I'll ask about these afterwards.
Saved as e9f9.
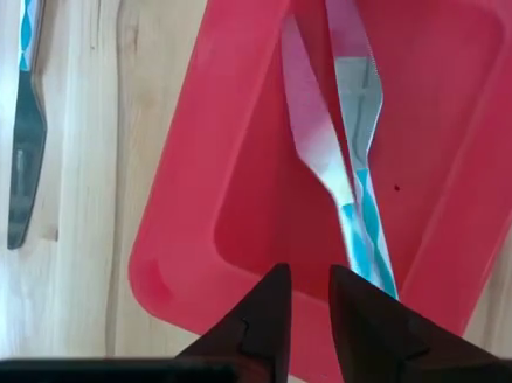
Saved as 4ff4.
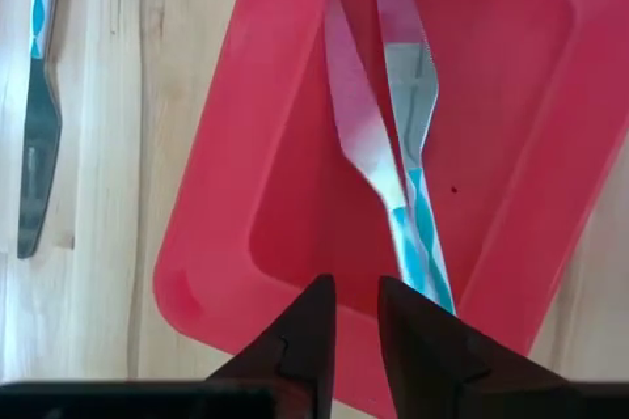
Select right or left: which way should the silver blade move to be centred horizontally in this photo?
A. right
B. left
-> A
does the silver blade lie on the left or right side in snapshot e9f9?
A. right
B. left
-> B
